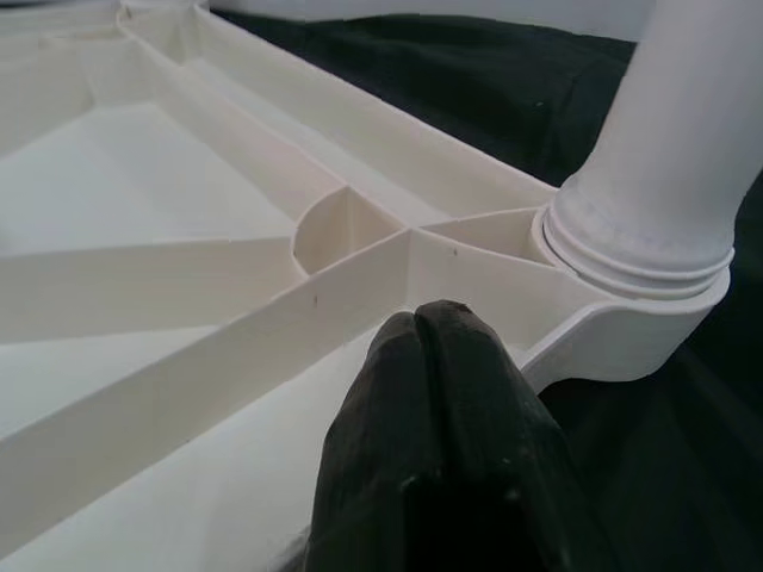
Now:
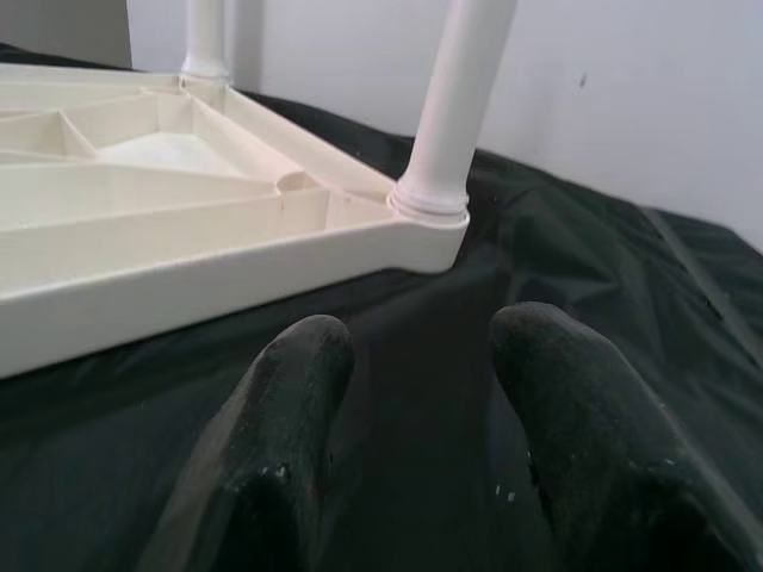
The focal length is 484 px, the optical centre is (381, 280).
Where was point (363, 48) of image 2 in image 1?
out of view
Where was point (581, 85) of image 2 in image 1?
out of view
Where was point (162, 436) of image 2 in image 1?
out of view
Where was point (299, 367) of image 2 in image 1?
on the gripper
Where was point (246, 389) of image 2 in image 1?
on the gripper
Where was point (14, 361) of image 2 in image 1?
out of view
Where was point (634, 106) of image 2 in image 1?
out of view
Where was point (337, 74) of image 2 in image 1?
out of view
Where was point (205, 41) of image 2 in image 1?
out of view
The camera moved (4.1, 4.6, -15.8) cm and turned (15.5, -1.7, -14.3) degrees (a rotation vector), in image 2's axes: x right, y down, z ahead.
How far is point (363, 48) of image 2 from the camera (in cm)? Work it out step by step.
In image 1: out of view, so can't triangulate
Depth ≈ 49.5 cm
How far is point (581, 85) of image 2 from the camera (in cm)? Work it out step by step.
In image 1: out of view, so can't triangulate
Depth ≈ 44.5 cm
